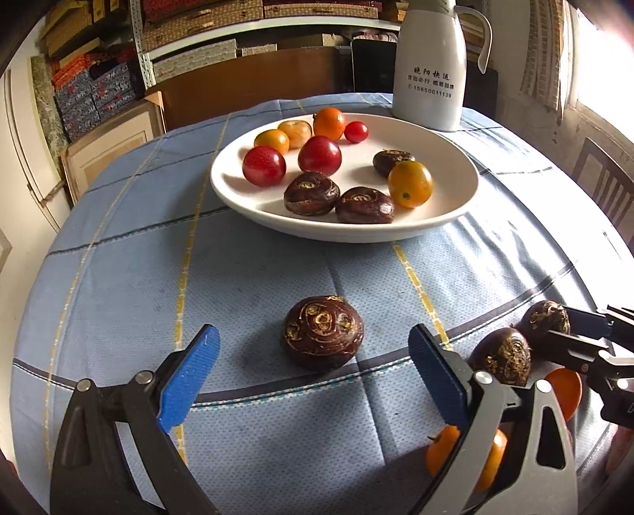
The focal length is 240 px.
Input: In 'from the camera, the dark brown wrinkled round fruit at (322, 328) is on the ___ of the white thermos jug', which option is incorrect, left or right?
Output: Right.
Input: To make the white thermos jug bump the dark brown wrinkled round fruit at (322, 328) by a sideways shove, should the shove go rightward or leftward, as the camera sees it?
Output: Leftward.
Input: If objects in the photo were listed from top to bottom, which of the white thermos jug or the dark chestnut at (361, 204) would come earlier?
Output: The white thermos jug.
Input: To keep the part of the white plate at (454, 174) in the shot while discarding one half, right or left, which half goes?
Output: Left.
